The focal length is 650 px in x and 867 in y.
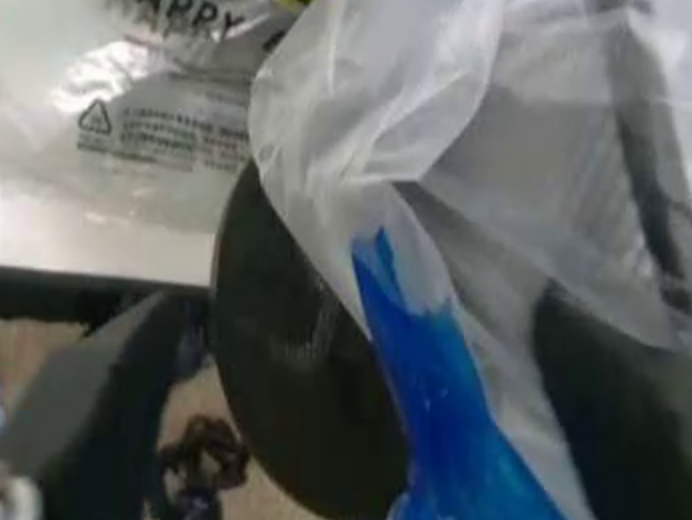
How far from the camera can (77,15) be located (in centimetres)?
33.7

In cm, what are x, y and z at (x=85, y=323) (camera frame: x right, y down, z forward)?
(-24.2, 4.4, 58.3)

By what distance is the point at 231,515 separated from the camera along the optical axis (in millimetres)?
585

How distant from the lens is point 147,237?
550 mm

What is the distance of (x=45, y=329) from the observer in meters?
0.564

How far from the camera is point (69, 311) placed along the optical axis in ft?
1.868

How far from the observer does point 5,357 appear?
535 mm

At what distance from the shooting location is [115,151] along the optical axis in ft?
1.257

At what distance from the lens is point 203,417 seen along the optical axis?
0.615 meters

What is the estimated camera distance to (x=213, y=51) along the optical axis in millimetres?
366
